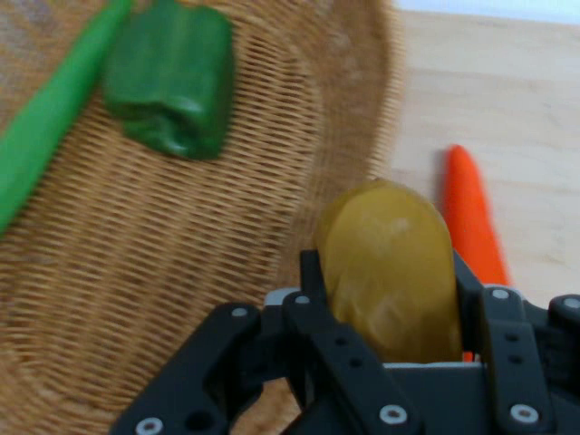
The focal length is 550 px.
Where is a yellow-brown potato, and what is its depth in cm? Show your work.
Position in the image: (389, 272)
Opposite edges: (323, 279), (453, 266)
Apparent size = √((453 − 323)² + (279 − 266)²) = 131 px
True size ≈ 3.8 cm
Depth = focal length × true size / apparent size = 550 × 3.8 / 131 = 16.0 cm
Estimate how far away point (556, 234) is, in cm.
32.3
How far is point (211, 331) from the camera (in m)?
0.13
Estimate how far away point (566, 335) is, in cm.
13.8
